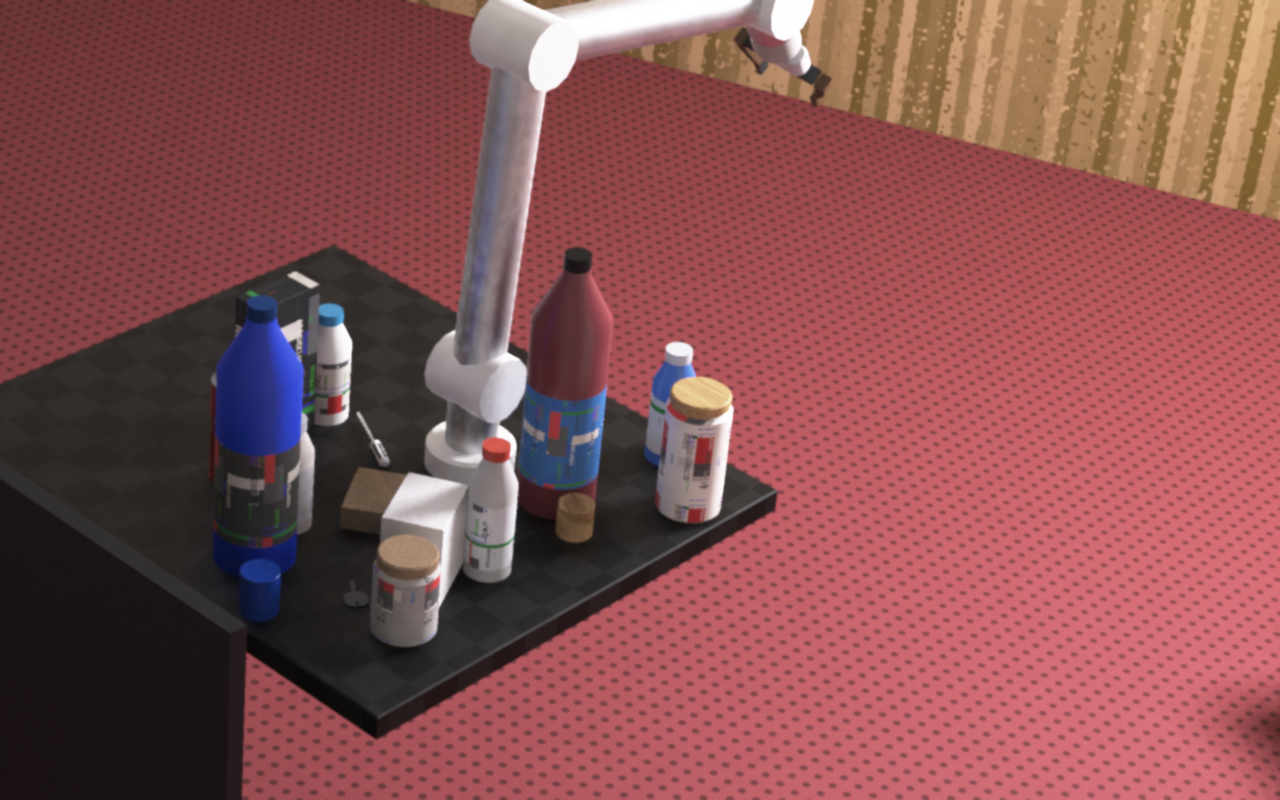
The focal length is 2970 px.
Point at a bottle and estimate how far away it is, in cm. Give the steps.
Location: (491, 514)
Edges: (467, 507), (515, 511)
Apparent size = √((515 - 467)² + (511 - 507)²) = 48 px
Physical size ≈ 5.0 cm
Distance from the camera = focal length · physical size / apparent size = 2970 · 5.0 / 48 = 309.4 cm
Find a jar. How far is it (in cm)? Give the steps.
Location: (694, 450)
Edges: (685, 523), (703, 377)
Apparent size = √((703 - 685)² + (523 - 377)²) = 147 px
Physical size ≈ 16.4 cm
Distance from the camera = focal length · physical size / apparent size = 2970 · 16.4 / 147 = 331.3 cm
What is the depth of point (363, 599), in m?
3.106
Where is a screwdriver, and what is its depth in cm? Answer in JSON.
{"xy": [376, 446], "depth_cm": 334.0}
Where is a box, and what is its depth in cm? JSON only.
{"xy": [369, 499], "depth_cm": 322.1}
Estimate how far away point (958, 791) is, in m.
4.195
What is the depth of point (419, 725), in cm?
420.8
